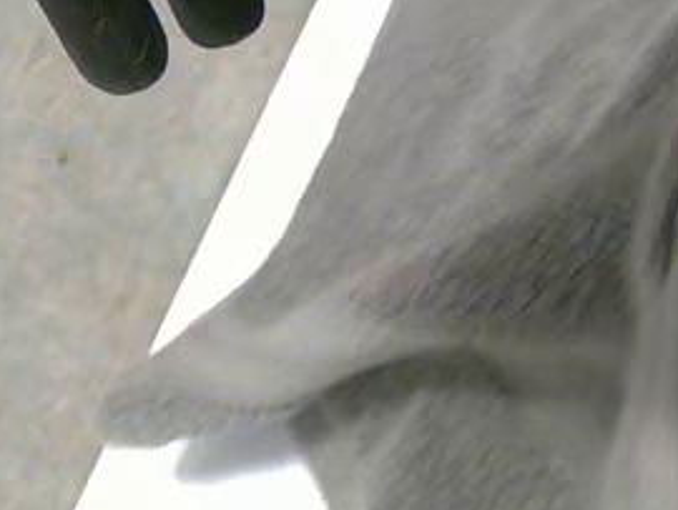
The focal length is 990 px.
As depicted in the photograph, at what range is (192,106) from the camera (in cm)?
64.7

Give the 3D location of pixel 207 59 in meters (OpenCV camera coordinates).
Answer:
(-0.085, -0.129, 0.646)

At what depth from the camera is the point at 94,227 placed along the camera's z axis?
636 millimetres

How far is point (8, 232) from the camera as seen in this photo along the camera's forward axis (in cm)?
62.0

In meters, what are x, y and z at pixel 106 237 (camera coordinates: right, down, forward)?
(-0.145, -0.012, 0.638)

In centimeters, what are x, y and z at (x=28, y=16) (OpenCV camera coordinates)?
(-18.8, -14.7, 61.0)

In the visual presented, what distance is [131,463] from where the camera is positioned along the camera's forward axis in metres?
0.56

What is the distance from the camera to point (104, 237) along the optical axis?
63.8cm

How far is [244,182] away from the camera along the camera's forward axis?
62.4cm

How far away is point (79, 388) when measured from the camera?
0.64 m

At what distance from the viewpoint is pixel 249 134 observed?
659 millimetres

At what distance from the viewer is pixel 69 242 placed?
632mm
